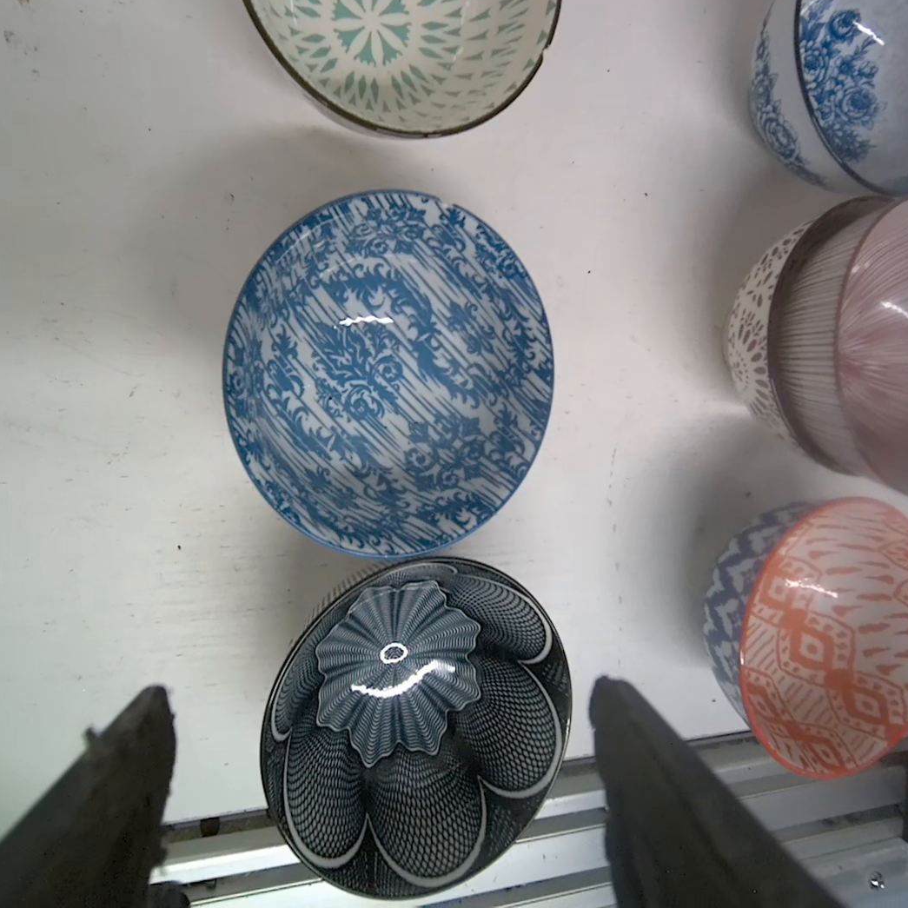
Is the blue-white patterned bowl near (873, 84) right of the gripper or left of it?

right

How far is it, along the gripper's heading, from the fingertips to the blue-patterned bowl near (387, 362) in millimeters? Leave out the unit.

163

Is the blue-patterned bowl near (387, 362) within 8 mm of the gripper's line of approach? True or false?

false

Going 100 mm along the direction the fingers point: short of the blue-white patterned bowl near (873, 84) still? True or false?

true

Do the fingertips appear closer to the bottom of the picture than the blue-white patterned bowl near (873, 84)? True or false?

true

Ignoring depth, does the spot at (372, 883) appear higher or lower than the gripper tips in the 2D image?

lower

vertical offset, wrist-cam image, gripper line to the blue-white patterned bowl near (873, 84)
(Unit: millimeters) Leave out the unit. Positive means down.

-79

